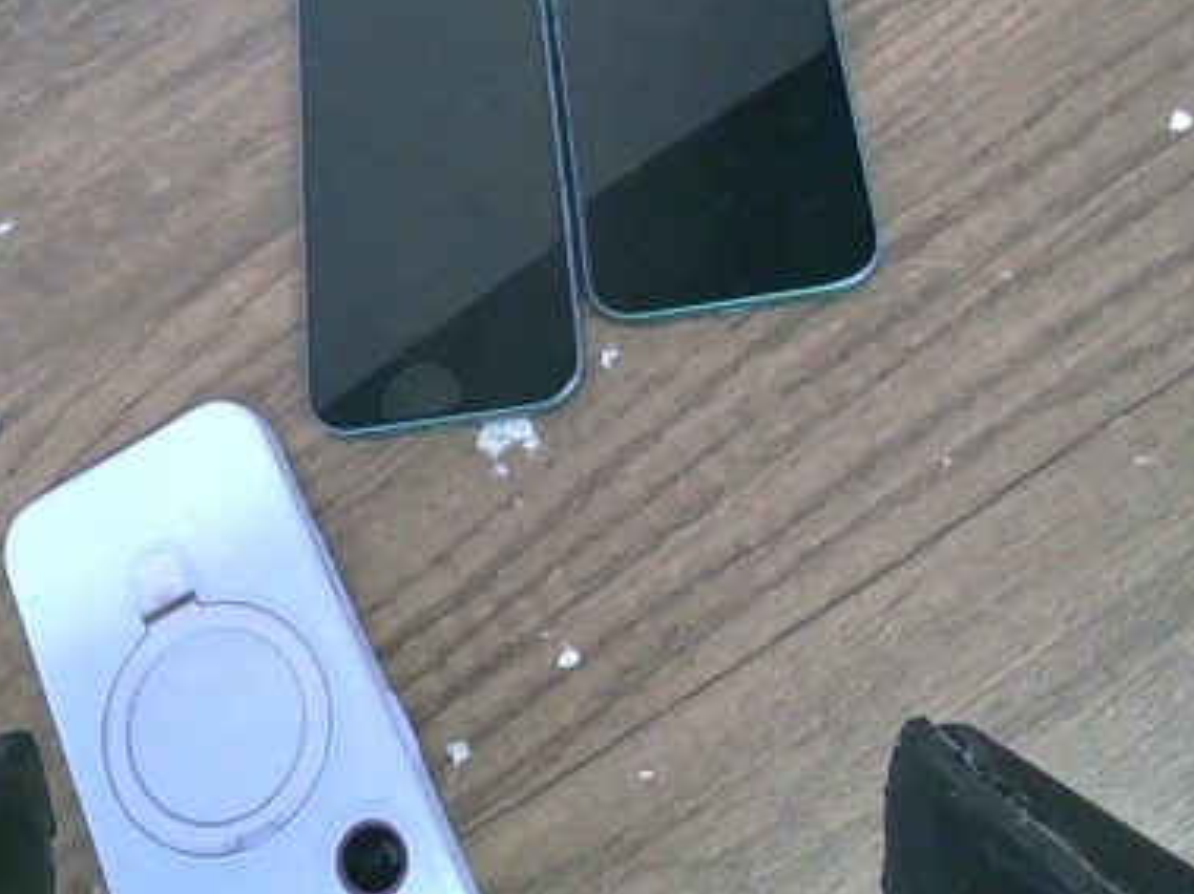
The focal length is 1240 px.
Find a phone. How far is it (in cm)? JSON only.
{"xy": [291, 879], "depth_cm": 26.8}
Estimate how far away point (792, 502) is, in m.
0.283
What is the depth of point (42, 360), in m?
0.345
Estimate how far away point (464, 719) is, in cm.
28.3
